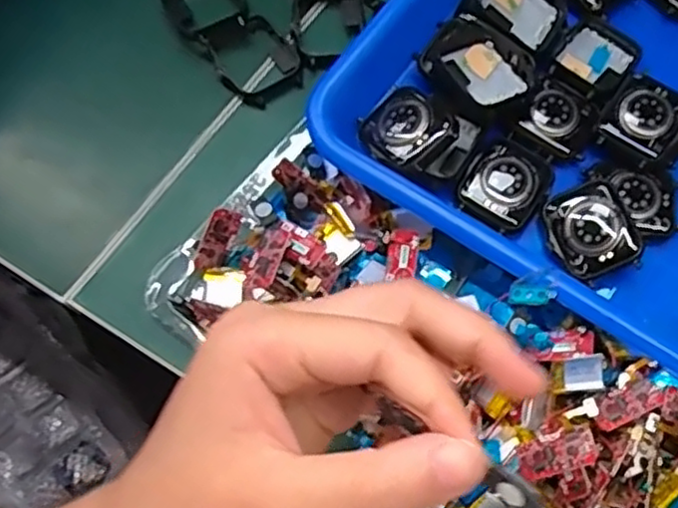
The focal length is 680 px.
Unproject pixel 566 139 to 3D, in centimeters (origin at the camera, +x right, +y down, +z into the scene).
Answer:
(10.8, -5.4, 31.3)

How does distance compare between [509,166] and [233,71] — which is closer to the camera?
[509,166]

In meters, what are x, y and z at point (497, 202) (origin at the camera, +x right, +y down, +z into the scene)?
(0.072, -0.023, 0.303)

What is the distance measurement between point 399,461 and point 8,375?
84.8cm

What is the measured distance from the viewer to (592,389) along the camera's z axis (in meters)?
0.252

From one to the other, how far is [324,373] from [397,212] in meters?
0.144

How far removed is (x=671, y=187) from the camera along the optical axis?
0.300 metres

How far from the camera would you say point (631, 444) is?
24.9 centimetres

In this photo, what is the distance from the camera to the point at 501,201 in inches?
11.93

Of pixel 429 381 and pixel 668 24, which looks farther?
pixel 668 24

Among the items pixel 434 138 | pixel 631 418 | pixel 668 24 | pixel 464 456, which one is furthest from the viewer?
pixel 668 24

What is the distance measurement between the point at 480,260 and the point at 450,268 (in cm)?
1.5

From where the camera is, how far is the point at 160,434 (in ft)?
0.644

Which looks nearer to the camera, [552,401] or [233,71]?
[552,401]

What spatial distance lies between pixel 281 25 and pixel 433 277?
0.521ft

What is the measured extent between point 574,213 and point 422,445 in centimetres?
16.6

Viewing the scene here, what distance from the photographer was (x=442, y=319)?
195mm

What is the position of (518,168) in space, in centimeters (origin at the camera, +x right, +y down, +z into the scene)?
(8.3, -3.9, 30.6)

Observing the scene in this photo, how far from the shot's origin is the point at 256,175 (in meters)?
0.326

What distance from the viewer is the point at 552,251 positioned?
0.969 ft

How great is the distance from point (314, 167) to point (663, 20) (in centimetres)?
19.8

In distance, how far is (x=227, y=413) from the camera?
0.182 meters

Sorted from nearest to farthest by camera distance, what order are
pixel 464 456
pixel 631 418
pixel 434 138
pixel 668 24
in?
pixel 464 456 < pixel 631 418 < pixel 434 138 < pixel 668 24
